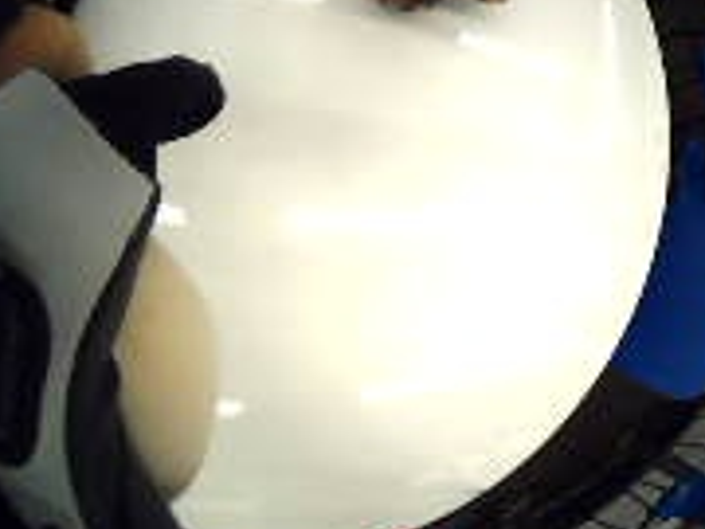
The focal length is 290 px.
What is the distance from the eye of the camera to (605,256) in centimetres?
23.7

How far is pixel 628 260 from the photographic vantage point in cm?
25.1

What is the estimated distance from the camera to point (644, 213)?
9.67 inches

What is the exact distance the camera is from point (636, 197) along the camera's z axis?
237mm

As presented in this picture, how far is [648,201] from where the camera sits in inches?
9.62
